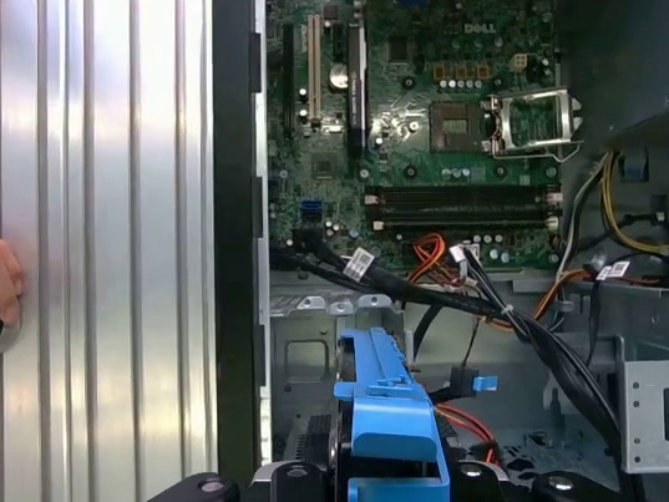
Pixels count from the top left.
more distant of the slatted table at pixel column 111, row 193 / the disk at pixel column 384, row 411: the slatted table
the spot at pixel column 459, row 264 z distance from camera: 350 mm
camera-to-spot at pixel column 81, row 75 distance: 429 mm
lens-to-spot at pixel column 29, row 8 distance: 431 mm
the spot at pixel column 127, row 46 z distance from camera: 431 mm
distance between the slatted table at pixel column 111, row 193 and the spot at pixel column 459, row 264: 298 mm
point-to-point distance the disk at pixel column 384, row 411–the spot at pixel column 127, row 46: 429 mm
